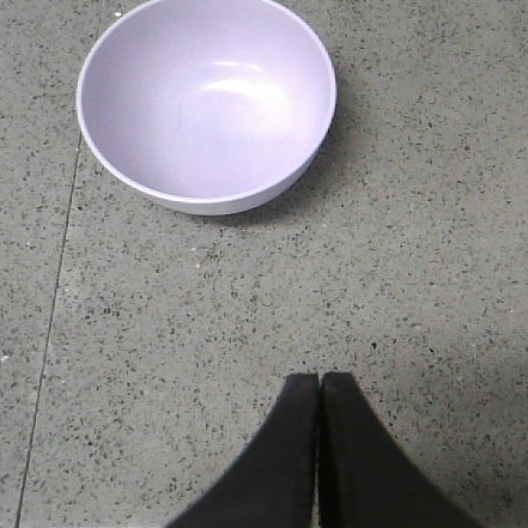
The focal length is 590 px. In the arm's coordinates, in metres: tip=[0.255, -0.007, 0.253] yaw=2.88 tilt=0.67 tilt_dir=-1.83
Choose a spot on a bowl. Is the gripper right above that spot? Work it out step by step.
Bowl: pixel (206, 96)
Going straight down, the gripper lands at: (312, 440)
Offset right in the image ≈ -0.065 m
Offset up in the image ≈ 0.198 m
Image right, in the arm's axes = (cos(yaw), sin(yaw)) = (cos(2.88), sin(2.88)) = (-0.966, 0.259)
Image up, in the arm's axes = (-sin(yaw), cos(yaw)) = (-0.259, -0.966)
Move = offset right × image right + offset up × image up = -0.065 × (-0.966, 0.259) + 0.198 × (-0.259, -0.966) = (0.012, -0.208) m
New position = tip + move = (0.255, -0.007) + (0.012, -0.208) = (0.267, -0.215) m
Length of the move = √(0.012² + (-0.208)²) = 0.208 m
Lined up (within 0.02 m)? 0.208 ≥ 0.02, so no
